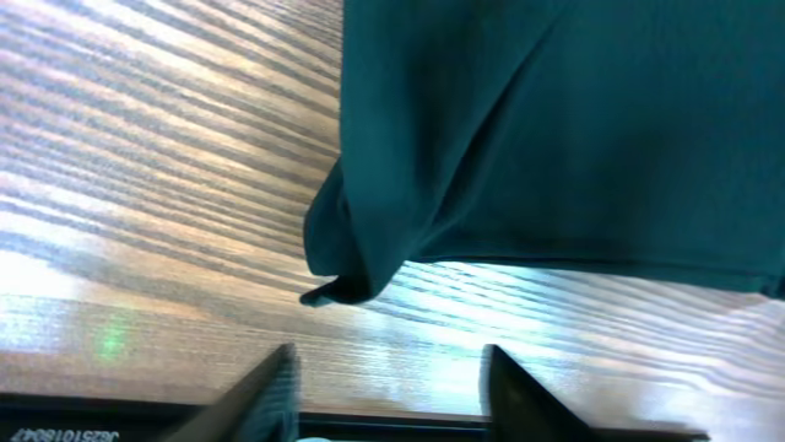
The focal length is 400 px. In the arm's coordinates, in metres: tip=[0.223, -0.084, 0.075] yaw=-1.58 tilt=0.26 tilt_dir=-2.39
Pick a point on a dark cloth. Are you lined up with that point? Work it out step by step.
Dark cloth: pixel (562, 124)
Spot straight below the gripper: (354, 185)
Gap right in the image ≈ 0.089 m
Gap up in the image ≈ 0.017 m
Image right, in the arm's axes = (cos(yaw), sin(yaw)) = (cos(-1.58), sin(-1.58)) = (-0.009, -1.000)
Image up, in the arm's axes = (-sin(yaw), cos(yaw)) = (1.000, -0.009)
Move = gap right × image right + gap up × image up = 0.089 × (-0.009, -1.000) + 0.017 × (1.000, -0.009) = (0.016, -0.089) m
Goal = tip + move = (0.223, -0.084) + (0.016, -0.089) = (0.239, -0.173) m
Distance to move = √(0.016² + (-0.089)²) = 0.090 m
Lined up (within 0.02 m)? 0.090 ≥ 0.02, so no
